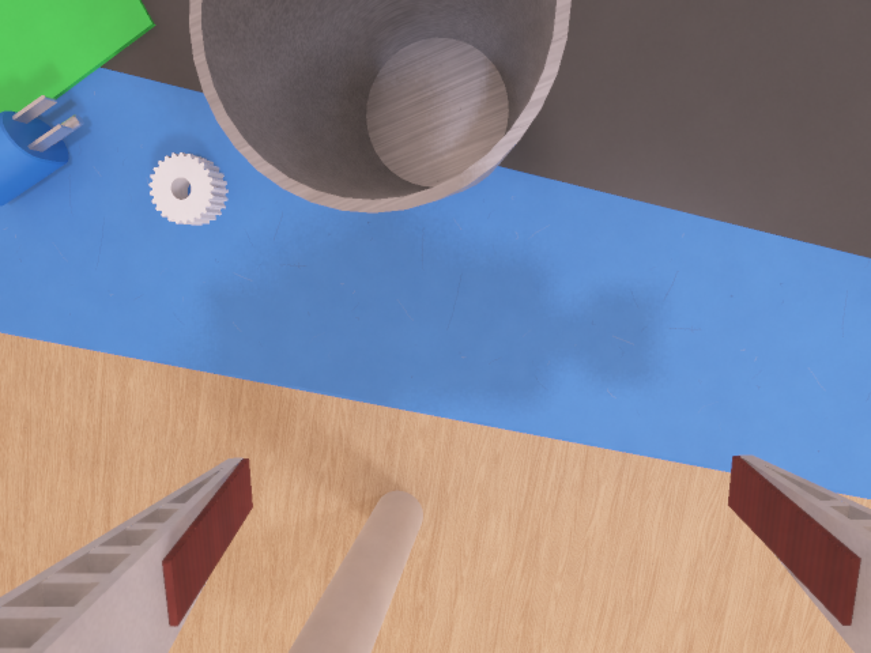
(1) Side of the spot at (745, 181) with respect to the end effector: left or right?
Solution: right
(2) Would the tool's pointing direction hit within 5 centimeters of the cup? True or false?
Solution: false
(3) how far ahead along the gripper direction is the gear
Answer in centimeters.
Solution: 12.3
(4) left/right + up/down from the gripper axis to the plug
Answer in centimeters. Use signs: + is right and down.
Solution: -17.3, -8.2
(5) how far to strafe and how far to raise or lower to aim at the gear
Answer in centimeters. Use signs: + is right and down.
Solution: -11.9, -6.9
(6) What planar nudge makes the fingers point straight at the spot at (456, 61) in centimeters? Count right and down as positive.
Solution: -0.5, -11.4
